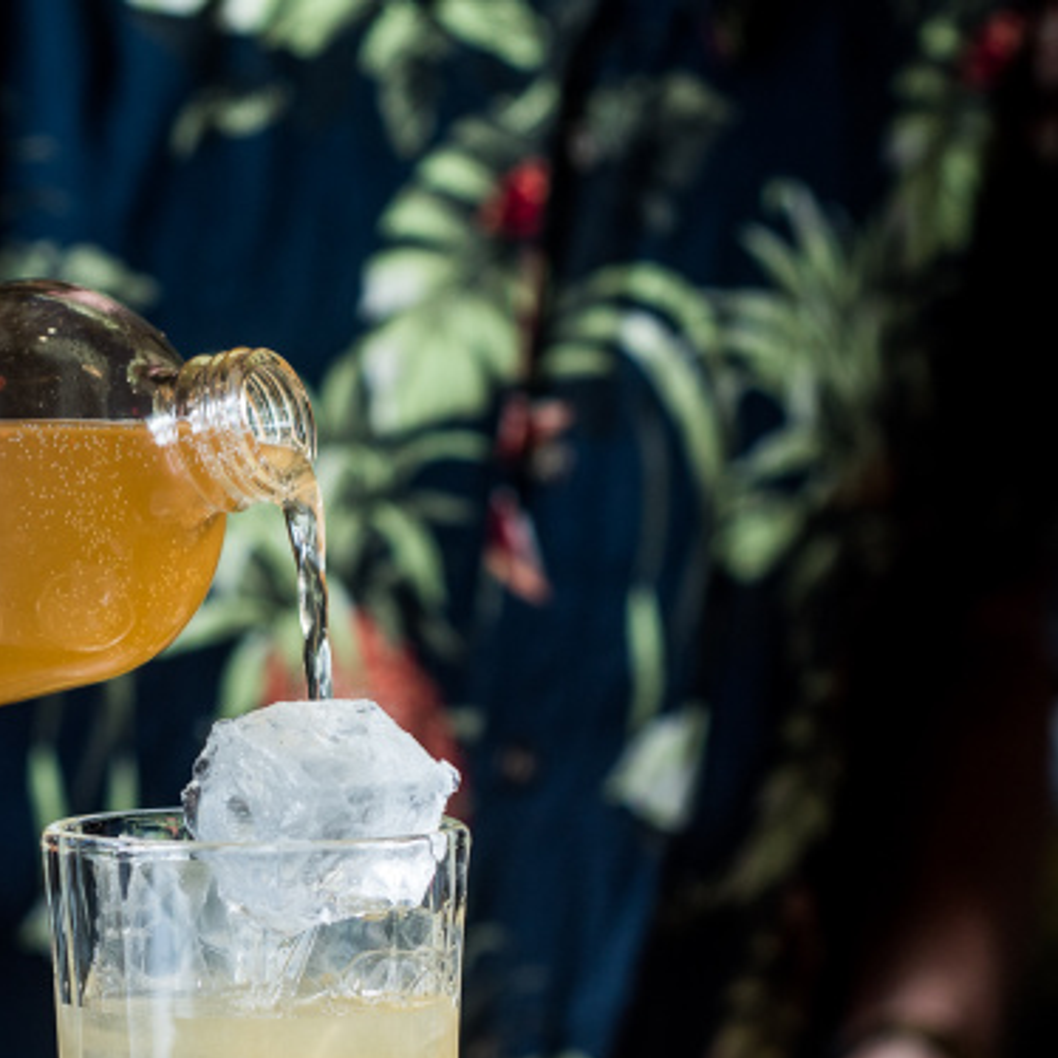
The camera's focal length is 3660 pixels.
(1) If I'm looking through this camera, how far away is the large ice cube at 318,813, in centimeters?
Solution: roughly 65.5 cm
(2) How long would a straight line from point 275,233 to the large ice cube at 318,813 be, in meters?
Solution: roughly 0.361 m
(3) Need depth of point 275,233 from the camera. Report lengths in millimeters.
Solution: roughly 979 mm
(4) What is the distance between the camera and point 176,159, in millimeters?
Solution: roughly 977 mm
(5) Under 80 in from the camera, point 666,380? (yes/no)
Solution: yes
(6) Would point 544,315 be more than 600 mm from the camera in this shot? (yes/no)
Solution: yes
